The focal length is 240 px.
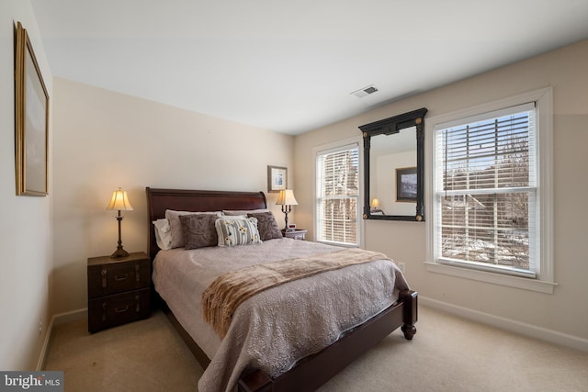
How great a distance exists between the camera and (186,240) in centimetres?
268

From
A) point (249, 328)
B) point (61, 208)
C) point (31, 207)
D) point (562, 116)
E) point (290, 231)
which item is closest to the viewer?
point (249, 328)

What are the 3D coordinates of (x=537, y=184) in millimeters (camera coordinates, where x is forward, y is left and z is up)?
(2256, -2256, 111)

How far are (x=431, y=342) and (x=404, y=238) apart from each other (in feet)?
4.23

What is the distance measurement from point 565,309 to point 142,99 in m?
4.91

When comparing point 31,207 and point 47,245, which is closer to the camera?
point 31,207

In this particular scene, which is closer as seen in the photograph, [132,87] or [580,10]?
[580,10]

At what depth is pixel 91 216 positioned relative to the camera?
273cm

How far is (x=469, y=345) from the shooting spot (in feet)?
6.93

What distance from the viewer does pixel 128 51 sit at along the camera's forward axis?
2.16 meters

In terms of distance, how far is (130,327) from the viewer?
2432mm

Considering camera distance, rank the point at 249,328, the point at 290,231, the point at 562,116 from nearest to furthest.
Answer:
the point at 249,328 < the point at 562,116 < the point at 290,231

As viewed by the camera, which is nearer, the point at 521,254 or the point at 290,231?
the point at 521,254

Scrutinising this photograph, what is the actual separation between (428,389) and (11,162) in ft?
9.05

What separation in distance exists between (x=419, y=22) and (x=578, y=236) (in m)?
2.21

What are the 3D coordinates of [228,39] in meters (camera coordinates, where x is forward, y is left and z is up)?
(2.02, 0.55, 1.30)

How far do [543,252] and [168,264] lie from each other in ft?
11.4

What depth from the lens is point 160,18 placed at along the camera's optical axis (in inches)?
70.5

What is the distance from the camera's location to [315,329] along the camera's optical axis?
148 cm

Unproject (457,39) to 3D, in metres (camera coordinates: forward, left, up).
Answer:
(2.04, -1.37, 1.31)

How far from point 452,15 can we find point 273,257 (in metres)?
2.36

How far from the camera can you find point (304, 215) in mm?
4605

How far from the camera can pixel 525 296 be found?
90.3 inches
